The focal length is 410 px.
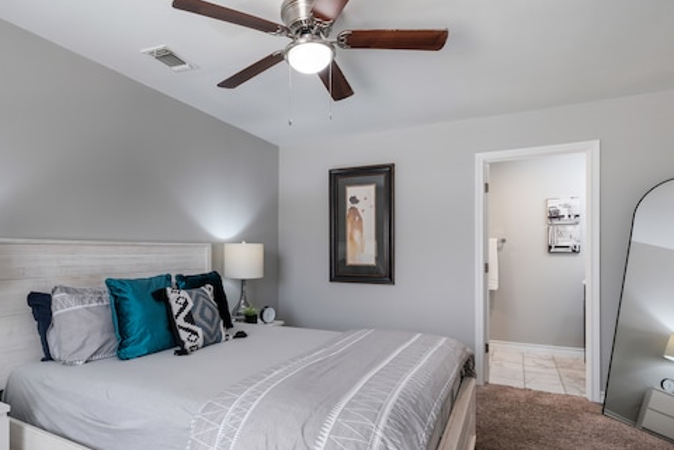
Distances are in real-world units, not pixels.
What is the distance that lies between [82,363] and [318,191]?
299 centimetres

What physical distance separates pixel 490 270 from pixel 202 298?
375 centimetres

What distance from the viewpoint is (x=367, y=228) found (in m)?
4.22

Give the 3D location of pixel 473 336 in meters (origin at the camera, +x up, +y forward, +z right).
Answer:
(-1.02, 3.76, 1.22)

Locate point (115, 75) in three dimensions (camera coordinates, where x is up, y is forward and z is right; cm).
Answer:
(103, 272, -153)

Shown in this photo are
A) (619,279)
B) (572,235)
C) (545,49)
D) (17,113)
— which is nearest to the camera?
(17,113)

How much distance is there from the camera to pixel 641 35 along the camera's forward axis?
2.57 m

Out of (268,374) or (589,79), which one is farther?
(589,79)

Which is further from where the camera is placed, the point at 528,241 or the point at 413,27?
the point at 528,241

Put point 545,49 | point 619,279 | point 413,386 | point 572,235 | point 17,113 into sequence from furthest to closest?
point 572,235, point 619,279, point 545,49, point 17,113, point 413,386

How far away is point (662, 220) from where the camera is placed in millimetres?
3215

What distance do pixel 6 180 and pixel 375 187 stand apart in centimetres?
306

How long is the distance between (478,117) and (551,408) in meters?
2.51

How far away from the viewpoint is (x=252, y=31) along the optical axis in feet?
7.51

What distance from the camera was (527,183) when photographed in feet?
17.2

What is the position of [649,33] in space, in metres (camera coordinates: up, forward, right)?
(1.06, 2.54, 1.73)

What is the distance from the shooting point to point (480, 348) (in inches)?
147

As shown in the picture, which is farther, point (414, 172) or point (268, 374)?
point (414, 172)

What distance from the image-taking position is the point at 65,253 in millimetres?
2282

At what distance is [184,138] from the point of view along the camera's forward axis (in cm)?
331

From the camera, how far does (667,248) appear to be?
10.3 ft

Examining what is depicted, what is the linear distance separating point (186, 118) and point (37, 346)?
205 cm

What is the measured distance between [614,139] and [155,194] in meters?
3.65
